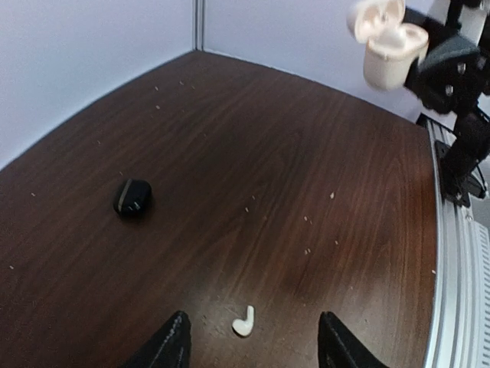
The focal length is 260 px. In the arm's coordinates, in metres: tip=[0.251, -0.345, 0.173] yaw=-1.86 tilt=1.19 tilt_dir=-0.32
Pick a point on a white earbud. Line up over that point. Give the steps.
White earbud: pixel (243, 322)
Where the gripper would land: (241, 363)
Offset right in the picture ≈ 0.001 m
Offset up in the picture ≈ 0.039 m
Picture right, in the arm's axes = (cos(yaw), sin(yaw)) = (cos(-1.86), sin(-1.86)) = (-0.285, -0.958)
Picture up, in the arm's axes = (-sin(yaw), cos(yaw)) = (0.958, -0.285)
Move = offset right * picture right + offset up * picture up = 0.001 * (-0.285, -0.958) + 0.039 * (0.958, -0.285) = (0.037, -0.012) m
Target = tip + move = (0.251, -0.345) + (0.037, -0.012) = (0.288, -0.357) m
Distance to move = sqrt(0.037^2 + (-0.012)^2) = 0.039 m
Lined up already (within 0.02 m)? 0.039 >= 0.02, so no
